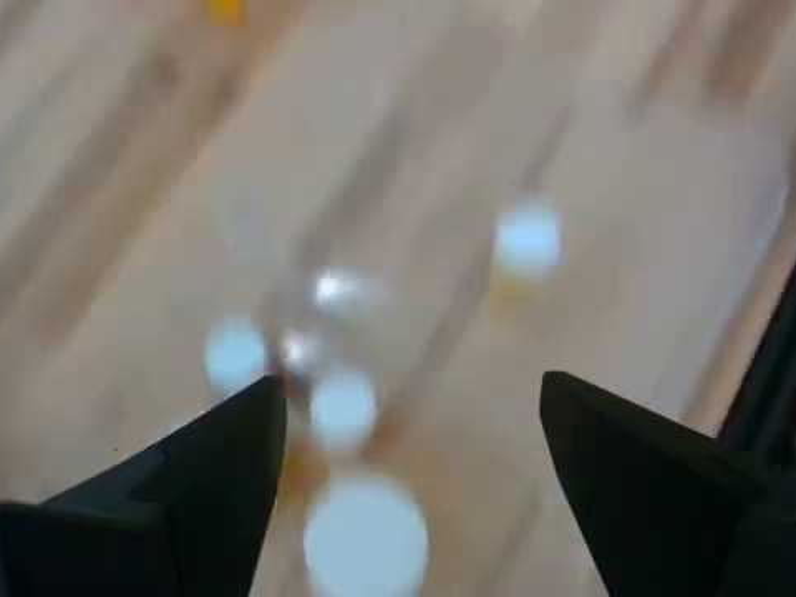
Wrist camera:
- How distant is the round white cap at (x=344, y=412) from the gripper fingertips?
(1) 1.7 centimeters
(2) 5.7 centimeters
(3) 3.1 centimeters
(4) 10.4 centimeters
- (4) 10.4 centimeters
